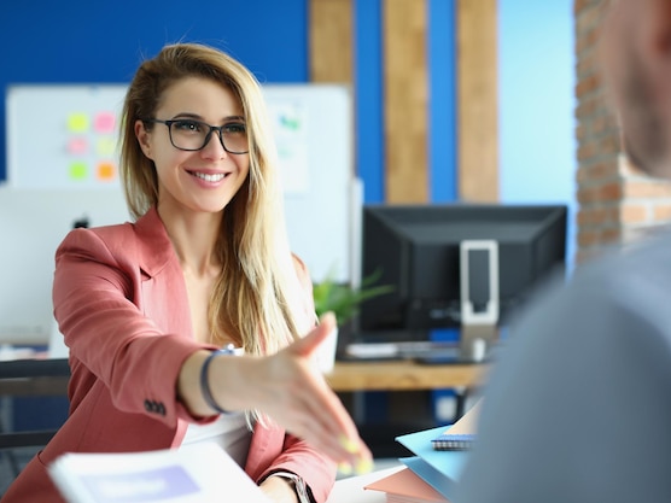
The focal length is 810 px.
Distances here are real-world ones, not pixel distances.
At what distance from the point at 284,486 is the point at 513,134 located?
12.9 feet

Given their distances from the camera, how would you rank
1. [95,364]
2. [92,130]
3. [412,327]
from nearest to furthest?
1. [95,364]
2. [412,327]
3. [92,130]

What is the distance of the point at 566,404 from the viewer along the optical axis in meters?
0.31

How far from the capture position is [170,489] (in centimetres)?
83

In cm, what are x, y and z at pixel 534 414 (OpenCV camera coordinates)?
(8, 6, 32)

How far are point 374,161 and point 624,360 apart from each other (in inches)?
179

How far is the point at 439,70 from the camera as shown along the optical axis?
484 cm

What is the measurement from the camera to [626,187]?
2922 mm

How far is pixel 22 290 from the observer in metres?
2.30

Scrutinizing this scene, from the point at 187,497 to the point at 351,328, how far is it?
2024 millimetres

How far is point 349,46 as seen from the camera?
4765mm

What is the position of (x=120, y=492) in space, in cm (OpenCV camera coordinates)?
(-20, 23, 76)

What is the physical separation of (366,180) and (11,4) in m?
2.24

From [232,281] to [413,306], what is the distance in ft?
3.91

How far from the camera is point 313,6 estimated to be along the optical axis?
4.76 metres

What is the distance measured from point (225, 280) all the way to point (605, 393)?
1.23 metres

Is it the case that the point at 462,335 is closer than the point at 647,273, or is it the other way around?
the point at 647,273

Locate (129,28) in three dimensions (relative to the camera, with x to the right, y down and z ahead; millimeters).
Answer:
(-1175, -1275, 4649)

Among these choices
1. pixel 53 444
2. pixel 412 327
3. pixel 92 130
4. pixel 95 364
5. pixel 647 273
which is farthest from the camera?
pixel 92 130

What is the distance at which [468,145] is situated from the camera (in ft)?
15.8

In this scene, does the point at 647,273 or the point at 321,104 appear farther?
the point at 321,104

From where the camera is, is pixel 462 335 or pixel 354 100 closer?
pixel 462 335

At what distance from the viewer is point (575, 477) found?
0.31 metres
